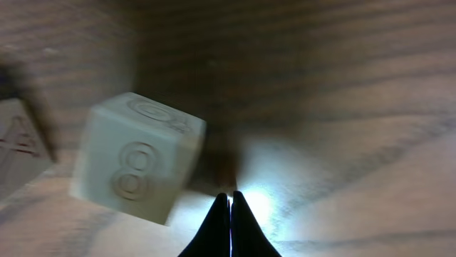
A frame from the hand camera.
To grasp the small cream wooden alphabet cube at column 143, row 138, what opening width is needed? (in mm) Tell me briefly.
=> Somewhere near 31 mm.
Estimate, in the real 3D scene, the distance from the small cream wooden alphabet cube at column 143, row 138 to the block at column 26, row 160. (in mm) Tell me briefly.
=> Approximately 54 mm.
